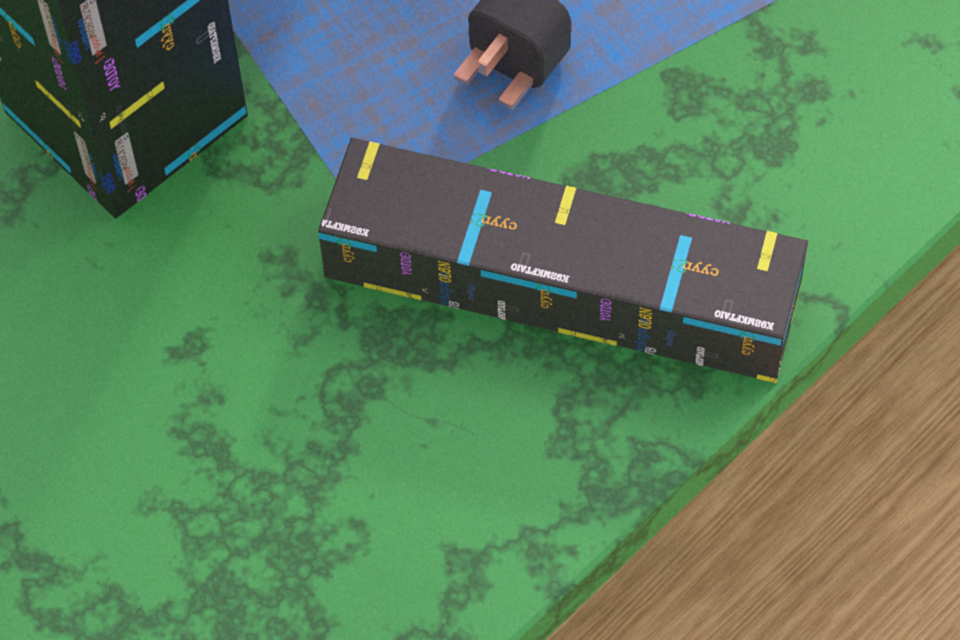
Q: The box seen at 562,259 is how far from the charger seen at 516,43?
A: Roughly 10.8 cm.
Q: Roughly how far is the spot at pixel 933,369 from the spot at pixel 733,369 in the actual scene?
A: Roughly 96.0 cm in a straight line.
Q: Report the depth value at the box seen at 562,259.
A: Close to 102.9 cm.
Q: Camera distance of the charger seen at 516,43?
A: I'd say 108.9 cm.
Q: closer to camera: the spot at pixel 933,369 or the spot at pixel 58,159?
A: That's the spot at pixel 58,159.
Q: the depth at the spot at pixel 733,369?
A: That's 104.4 cm.
